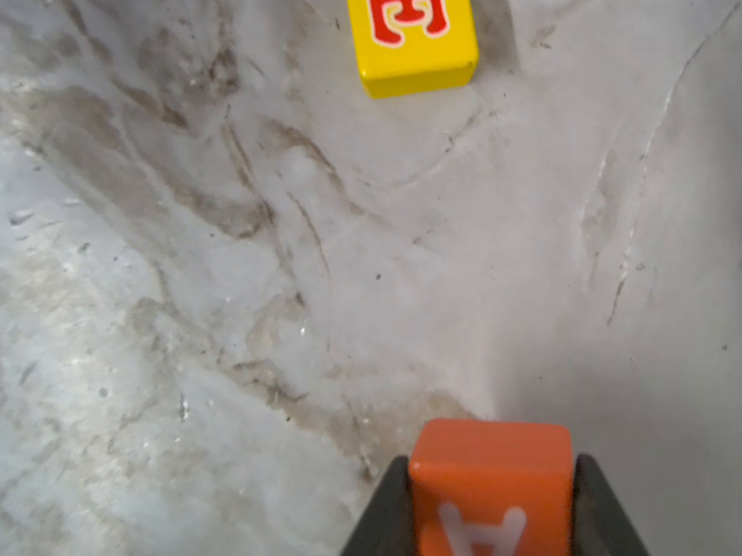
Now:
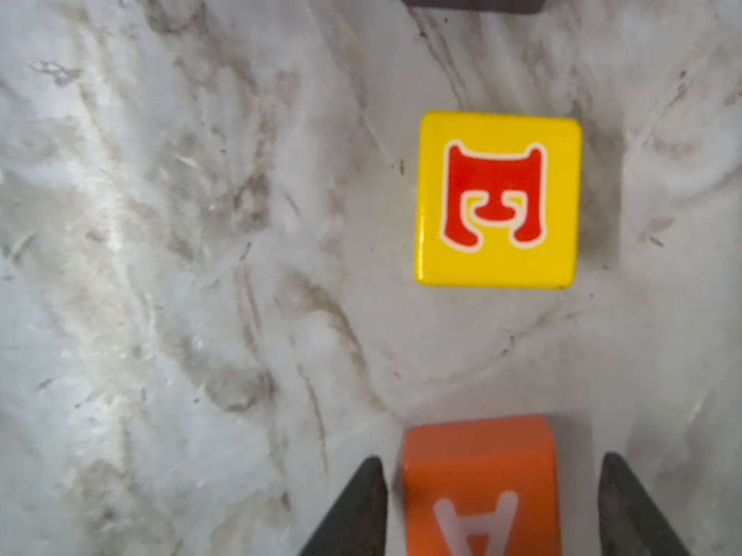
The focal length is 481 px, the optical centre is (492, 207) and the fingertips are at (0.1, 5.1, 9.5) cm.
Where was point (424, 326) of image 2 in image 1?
[380, 142]
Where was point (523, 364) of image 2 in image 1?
[464, 156]
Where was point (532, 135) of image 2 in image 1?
out of view
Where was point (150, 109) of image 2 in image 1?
[126, 14]
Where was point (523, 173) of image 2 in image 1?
out of view
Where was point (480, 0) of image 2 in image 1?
out of view
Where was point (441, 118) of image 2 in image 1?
out of view
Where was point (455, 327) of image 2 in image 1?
[405, 139]
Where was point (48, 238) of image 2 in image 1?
[63, 130]
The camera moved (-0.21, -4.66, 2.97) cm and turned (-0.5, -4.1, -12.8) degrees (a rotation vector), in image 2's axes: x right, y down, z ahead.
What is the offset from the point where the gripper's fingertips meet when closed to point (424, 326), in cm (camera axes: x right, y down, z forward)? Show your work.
In image 1: (380, 142)
Lens distortion: small
Without the rotation = (380, 142) rotated by (0.5, 4.1, 12.8) degrees = (433, 119)
Shift in y = 119 - 326 = -207 px
Pixels from centre = 119 - 207 = -88 px
Depth = (focal length * move down - pixels from centre * move ahead) / shift = (481 * (-4.66) - (-88) * 2.97) / (-207) = (-2241.46 - (-261.36)) / (-207) = -1980.1 / (-207) = 9.6 cm
Right of the camera ≈ -1.4 cm
Down from the camera ≈ 2.2 cm
Offset = (right, down, depth) - fingertips = (-1.4, 2.2, 9.6) - (0.1, 5.1, 9.5) = (-1.5, -2.9, 0.1) cm
Between the fingers? no
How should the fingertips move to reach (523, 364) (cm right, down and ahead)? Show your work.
In image 1: (464, 156)
Lens distortion: small
Without the rotation = (464, 156) rotated by (0.5, 4.1, 12.8) degrees = (511, 151)
Shift in y = 151 - 364 = -213 px
Pixels from centre = 151 - 207 = -56 px
Depth = (focal length * move down - pixels from centre * move ahead) / shift = (481 * (-4.66) - (-56) * 2.97) / (-213) = (-2241.46 - (-166.32)) / (-213) = -2075.14 / (-213) = 9.7 cm
Right of the camera ≈ 0.6 cm
Down from the camera ≈ 3.0 cm
Offset = (right, down, depth) - fingertips = (0.6, 3.0, 9.7) - (0.1, 5.1, 9.5) = (0.5, -2.1, 0.2) cm
Between the fingers? no
